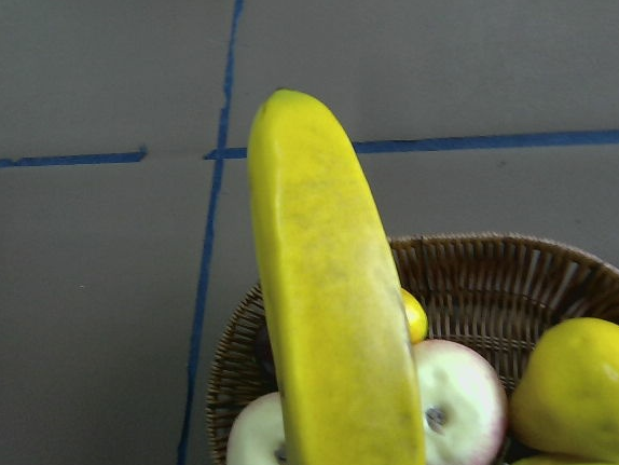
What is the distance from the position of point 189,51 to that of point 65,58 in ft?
0.550

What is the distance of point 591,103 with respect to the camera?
1.177 ft

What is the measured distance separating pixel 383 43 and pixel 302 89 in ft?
0.259

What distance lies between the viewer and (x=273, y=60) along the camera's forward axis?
0.463 meters

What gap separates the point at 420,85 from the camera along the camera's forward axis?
40.7 cm

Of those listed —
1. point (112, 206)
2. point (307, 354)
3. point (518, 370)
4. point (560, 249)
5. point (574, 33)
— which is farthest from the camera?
point (112, 206)

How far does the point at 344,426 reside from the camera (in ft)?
0.377

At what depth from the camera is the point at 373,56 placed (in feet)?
1.403

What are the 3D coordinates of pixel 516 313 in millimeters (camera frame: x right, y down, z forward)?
(141, 55, 341)

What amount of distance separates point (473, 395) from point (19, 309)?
0.453 m

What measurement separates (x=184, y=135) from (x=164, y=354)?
20.6 centimetres

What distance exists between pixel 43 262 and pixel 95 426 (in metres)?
0.176

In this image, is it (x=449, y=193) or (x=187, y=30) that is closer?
(x=449, y=193)

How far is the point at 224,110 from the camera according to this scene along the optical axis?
47.0cm

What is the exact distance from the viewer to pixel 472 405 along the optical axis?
10.88 inches

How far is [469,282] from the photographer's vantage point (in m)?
0.347

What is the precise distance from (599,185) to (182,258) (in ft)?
1.111

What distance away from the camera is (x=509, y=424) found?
0.998ft

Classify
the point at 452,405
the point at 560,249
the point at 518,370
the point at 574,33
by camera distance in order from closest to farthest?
1. the point at 452,405
2. the point at 560,249
3. the point at 518,370
4. the point at 574,33

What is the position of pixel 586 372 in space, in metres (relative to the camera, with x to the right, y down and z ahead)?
(0.144, 0.073, 0.259)

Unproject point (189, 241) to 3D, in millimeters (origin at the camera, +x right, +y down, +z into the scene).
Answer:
(-110, 8, 455)

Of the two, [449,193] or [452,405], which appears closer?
[452,405]

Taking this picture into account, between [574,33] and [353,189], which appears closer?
[353,189]
